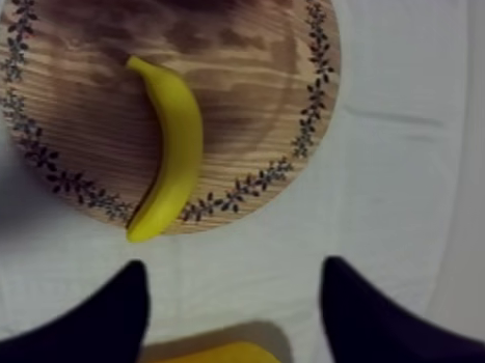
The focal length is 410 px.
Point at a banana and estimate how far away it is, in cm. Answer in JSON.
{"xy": [172, 100], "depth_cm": 29.4}
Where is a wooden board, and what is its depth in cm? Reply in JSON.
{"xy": [245, 37], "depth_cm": 33.2}
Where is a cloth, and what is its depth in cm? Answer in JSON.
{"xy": [1, 256], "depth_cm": 29.6}
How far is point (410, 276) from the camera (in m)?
0.48
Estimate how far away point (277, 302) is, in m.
0.41
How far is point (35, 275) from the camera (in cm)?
31.1
